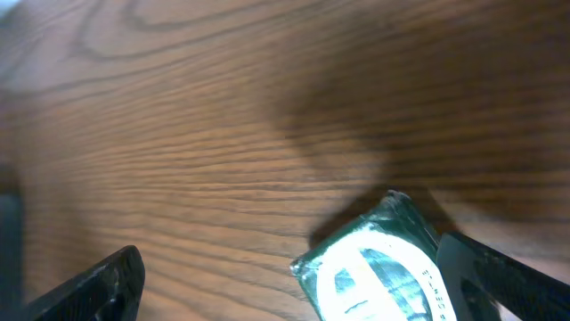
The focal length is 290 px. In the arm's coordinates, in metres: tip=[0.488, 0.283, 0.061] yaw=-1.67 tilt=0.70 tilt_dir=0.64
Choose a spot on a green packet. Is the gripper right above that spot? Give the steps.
Green packet: pixel (369, 276)
Going straight down, the gripper lands at: (329, 241)
Gap right in the image ≈ 0.018 m
Gap up in the image ≈ -0.012 m
Image right, in the arm's axes = (cos(yaw), sin(yaw)) = (cos(-1.67), sin(-1.67)) = (-0.099, -0.995)
Image up, in the arm's axes = (-sin(yaw), cos(yaw)) = (0.995, -0.099)
Move = gap right × image right + gap up × image up = 0.018 × (-0.099, -0.995) + (-0.012) × (0.995, -0.099) = (-0.014, -0.017) m
Goal = tip + move = (0.488, 0.283) + (-0.014, -0.017) = (0.474, 0.266) m
Length of the move = √((-0.014)² + (-0.017)²) = 0.022 m
Lined up (within 0.02 m)? 0.022 ≥ 0.02, so no
